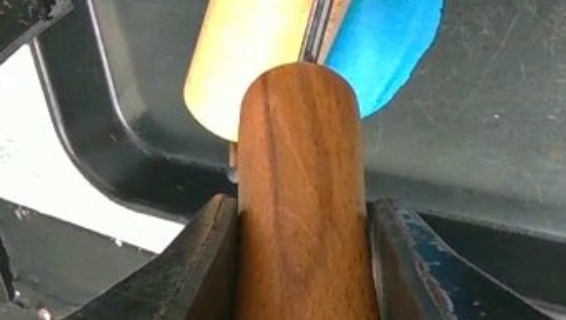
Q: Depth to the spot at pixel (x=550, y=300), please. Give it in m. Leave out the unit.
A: 0.230
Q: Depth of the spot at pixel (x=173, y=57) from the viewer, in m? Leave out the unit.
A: 0.294
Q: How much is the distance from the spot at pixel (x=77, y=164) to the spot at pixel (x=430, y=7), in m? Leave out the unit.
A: 0.179
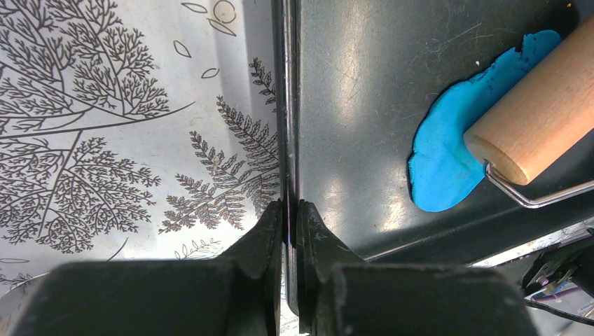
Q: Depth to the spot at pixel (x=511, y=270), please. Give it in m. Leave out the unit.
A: 0.350
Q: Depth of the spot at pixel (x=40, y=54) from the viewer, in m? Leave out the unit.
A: 0.090
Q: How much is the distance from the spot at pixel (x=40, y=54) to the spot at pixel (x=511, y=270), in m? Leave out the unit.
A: 0.446
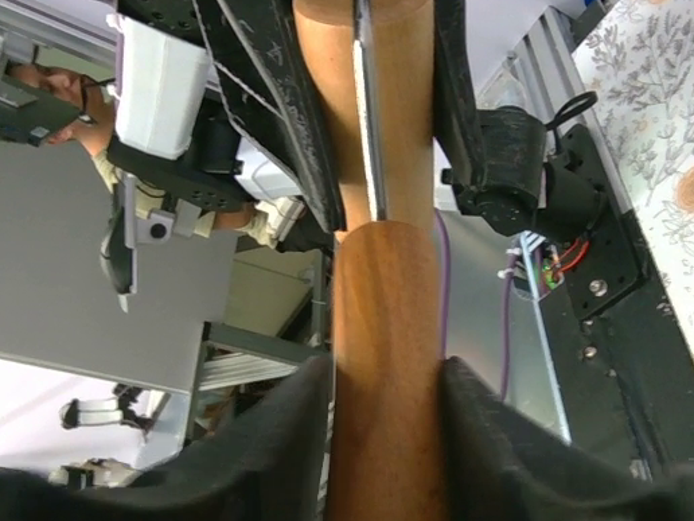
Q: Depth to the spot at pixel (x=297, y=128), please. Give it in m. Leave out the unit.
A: 0.178
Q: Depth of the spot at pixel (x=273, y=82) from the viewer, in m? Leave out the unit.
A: 0.177
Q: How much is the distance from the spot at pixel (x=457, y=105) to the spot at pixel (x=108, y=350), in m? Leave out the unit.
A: 2.175
